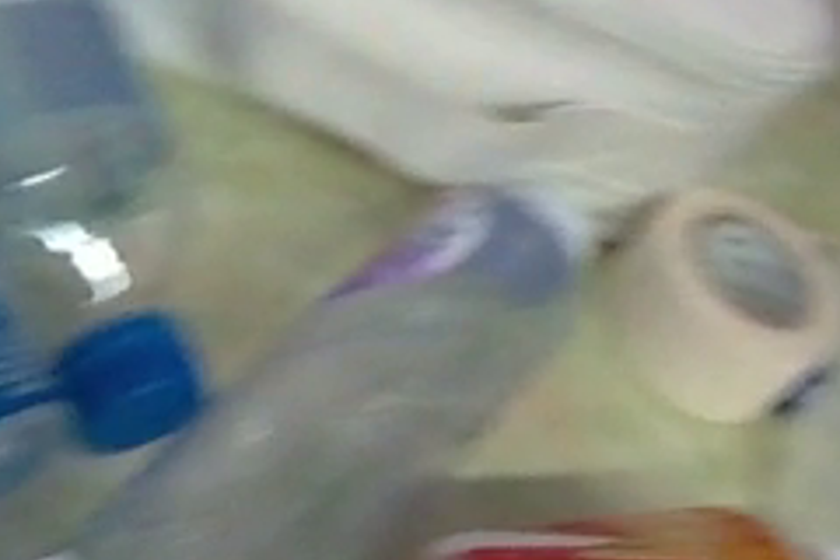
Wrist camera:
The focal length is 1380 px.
Is the small cream tape roll too wide to be grasped by fingers that can open only to 50 mm? Return a boolean.
Answer:
True
hey, quick one: if someone slid the small cream tape roll over to the Pocari Sweat bottle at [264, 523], would it be getting closer to the camera or farther from it?
Answer:
closer
In the displayed image, does the small cream tape roll lie down or up relative to the Pocari Sweat bottle?
Answer:
up
